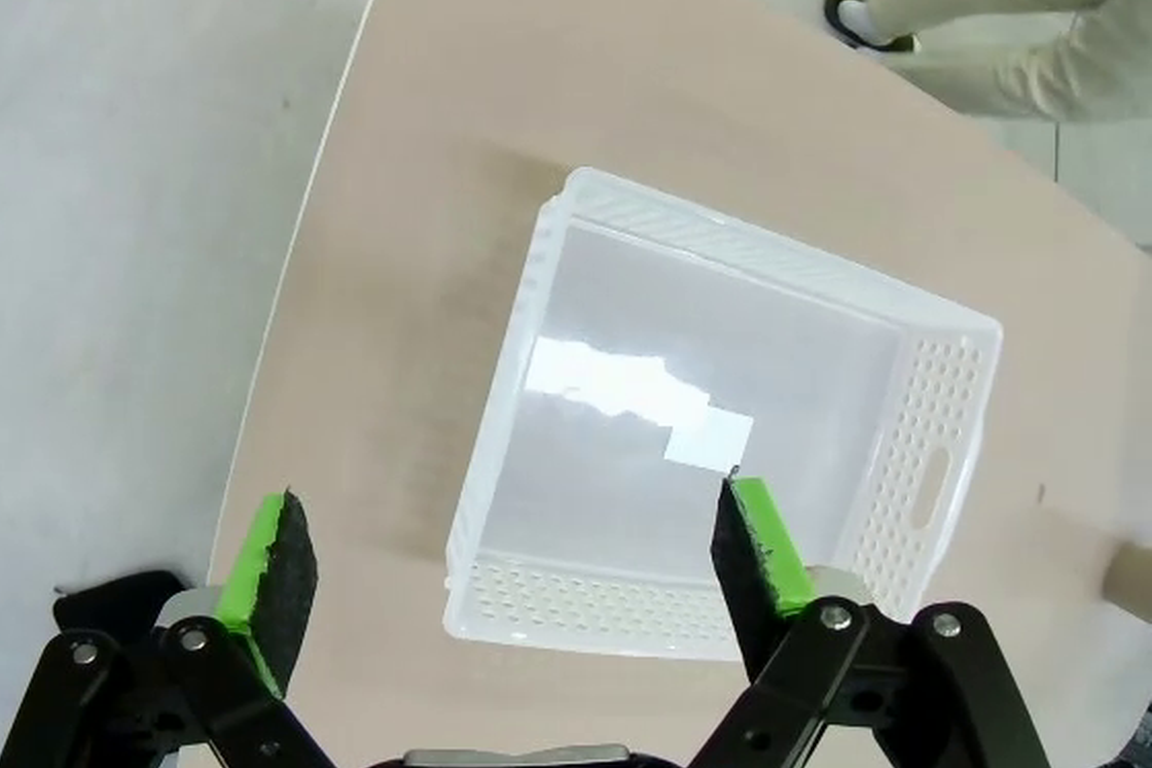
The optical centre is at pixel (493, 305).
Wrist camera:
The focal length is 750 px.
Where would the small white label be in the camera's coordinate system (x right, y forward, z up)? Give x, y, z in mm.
(127, 410, -79)
